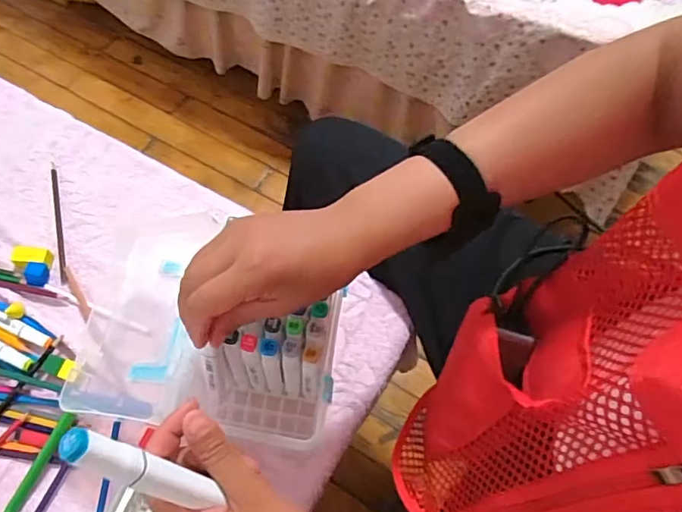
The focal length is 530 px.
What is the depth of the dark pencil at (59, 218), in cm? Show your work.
Edge pixels: (54, 167), (64, 283)
True size across the view ≈ 14.4 cm
Apparent size = √((64 − 54)² + (283 − 167)²) = 116 px
Depth = focal length × true size / apparent size = 530 × 14.4 / 116 = 65.8 cm
